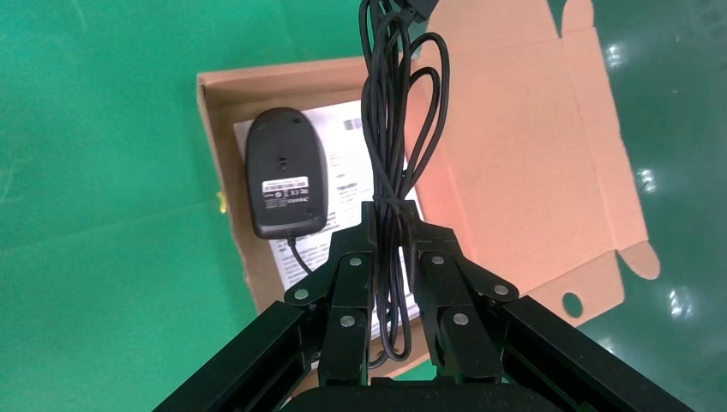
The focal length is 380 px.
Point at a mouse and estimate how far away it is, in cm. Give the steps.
Location: (286, 183)
Opposite edges: (281, 108), (291, 236)
Span in pixels = √((291 − 281)² + (236 − 108)²) = 128 px
Actual span ≈ 9.4 cm
Depth = focal length × actual span / span in pixels = 380 × 9.4 / 128 = 27.9 cm
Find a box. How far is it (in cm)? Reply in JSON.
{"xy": [233, 180], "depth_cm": 29.1}
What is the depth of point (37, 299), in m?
0.237
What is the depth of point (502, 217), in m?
0.341
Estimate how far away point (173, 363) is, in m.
0.266
